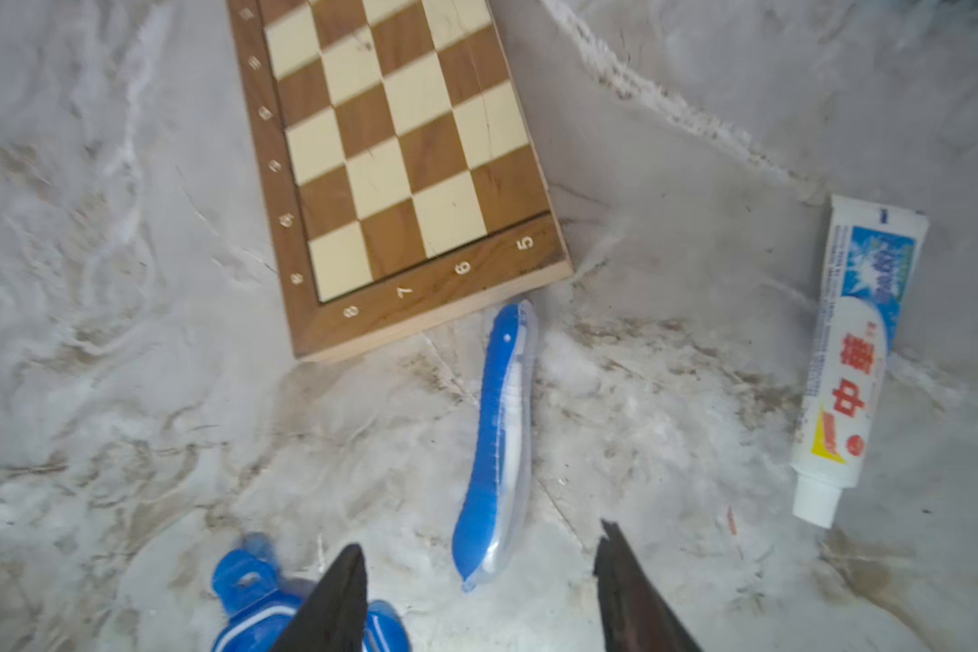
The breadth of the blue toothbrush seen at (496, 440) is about 0.022 m.
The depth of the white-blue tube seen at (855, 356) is 0.148 m.
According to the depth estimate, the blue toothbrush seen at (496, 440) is 0.182 m from the camera.
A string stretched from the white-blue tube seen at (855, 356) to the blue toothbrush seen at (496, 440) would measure 0.125 m.
